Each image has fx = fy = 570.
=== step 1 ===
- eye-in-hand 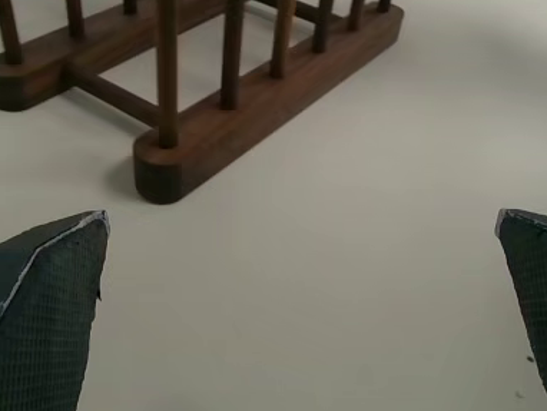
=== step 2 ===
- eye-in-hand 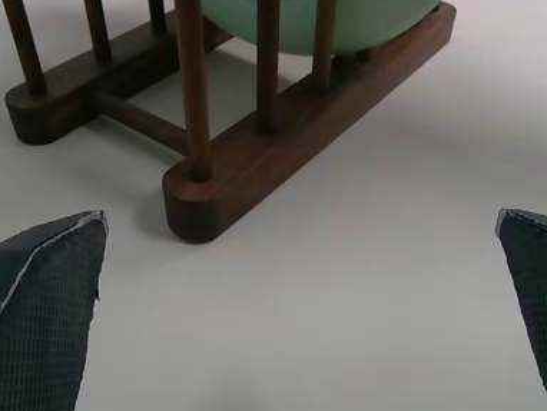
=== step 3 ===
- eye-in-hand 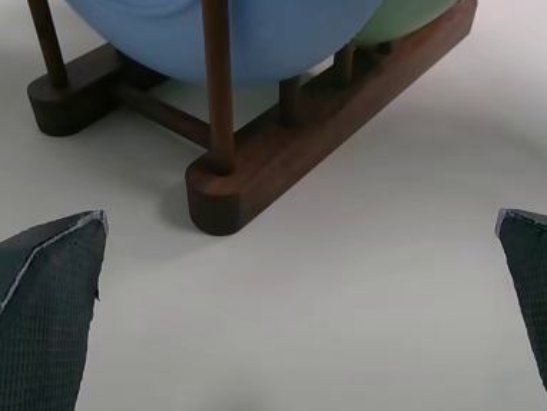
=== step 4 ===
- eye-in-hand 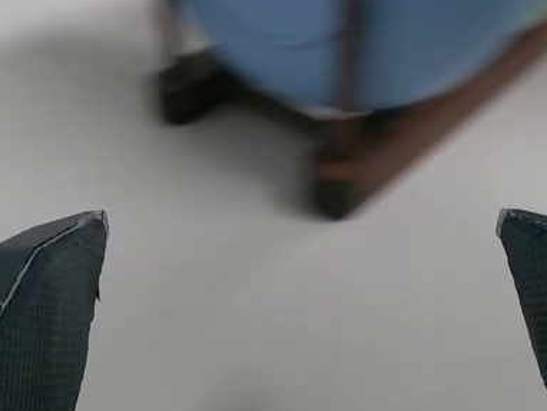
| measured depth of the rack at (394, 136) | 23 cm |
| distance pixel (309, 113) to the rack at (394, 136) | 4 cm |
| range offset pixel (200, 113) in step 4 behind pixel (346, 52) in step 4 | 9 cm |
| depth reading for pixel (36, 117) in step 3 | 25 cm |
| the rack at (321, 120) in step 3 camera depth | 24 cm |
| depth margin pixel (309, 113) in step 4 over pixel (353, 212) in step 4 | 3 cm |
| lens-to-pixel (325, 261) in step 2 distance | 20 cm |
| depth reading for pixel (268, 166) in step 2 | 23 cm |
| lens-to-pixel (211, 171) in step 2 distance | 21 cm |
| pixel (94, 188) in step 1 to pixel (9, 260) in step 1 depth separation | 16 cm |
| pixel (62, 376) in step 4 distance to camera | 8 cm |
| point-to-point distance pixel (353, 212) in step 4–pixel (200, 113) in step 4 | 10 cm |
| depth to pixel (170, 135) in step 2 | 22 cm |
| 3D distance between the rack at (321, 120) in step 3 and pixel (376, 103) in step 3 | 4 cm |
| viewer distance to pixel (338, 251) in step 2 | 21 cm |
